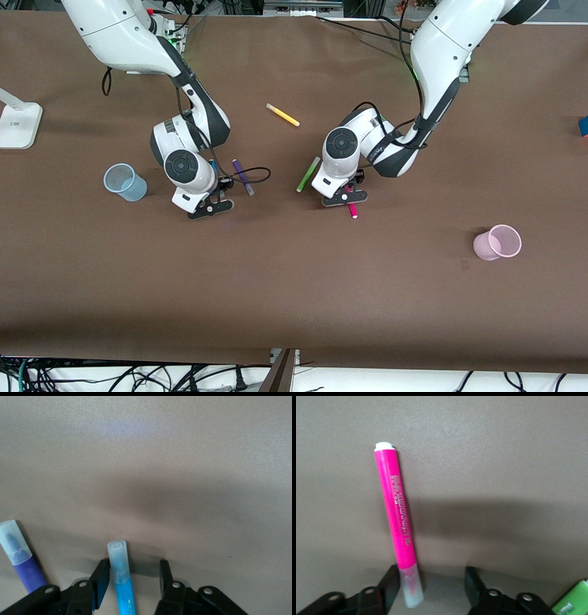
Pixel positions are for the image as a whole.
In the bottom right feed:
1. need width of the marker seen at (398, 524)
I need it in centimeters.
approximately 1.5 cm
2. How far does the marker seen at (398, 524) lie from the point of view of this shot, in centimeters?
approximately 13.6 cm
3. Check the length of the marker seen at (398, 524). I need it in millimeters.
approximately 139 mm
